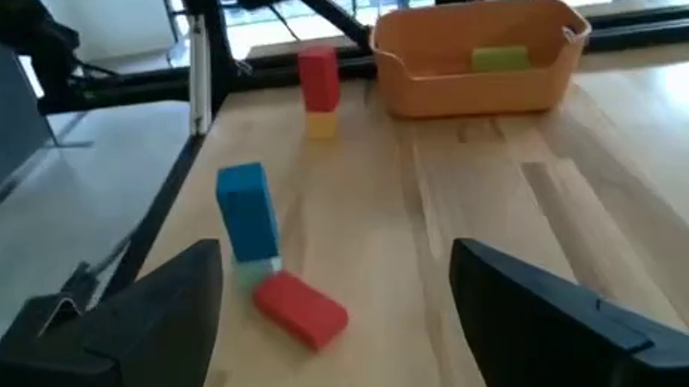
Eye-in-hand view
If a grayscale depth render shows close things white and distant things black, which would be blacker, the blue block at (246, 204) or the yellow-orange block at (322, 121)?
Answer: the yellow-orange block
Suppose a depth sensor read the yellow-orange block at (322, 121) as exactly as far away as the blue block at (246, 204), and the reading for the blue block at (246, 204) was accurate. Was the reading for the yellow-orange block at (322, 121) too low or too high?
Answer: too low
